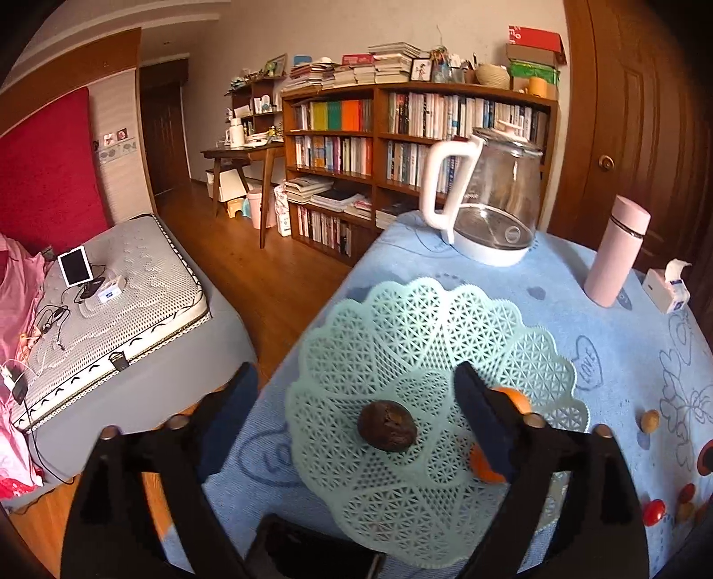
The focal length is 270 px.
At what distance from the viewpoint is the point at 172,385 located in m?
0.799

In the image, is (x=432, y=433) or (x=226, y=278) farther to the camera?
(x=226, y=278)

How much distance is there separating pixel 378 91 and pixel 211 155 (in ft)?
6.208

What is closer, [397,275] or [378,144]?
[397,275]

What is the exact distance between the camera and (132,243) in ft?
4.151

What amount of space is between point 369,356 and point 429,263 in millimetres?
183

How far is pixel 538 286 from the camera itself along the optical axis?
31.9 centimetres

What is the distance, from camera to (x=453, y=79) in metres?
0.822

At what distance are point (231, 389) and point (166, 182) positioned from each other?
5.658 meters

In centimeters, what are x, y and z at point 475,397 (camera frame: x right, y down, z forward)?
(4.6, 4.0, 9.0)

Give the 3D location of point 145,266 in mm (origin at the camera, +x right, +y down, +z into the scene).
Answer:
(-1003, -123, 1032)

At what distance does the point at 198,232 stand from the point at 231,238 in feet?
1.699

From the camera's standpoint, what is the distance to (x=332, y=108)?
137.9 centimetres

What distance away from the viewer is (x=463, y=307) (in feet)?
0.758

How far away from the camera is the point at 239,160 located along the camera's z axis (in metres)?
2.583

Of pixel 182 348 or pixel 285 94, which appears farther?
pixel 285 94

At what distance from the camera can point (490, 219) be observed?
0.333 metres

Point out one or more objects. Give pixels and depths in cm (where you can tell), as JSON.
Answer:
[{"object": "glass kettle", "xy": [486, 209]}, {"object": "dark round fruit", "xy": [387, 426], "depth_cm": 15.5}, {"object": "pale green lattice basket", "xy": [401, 339], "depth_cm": 22.9}, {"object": "pink flask", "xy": [617, 256]}, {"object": "orange", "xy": [518, 397]}]
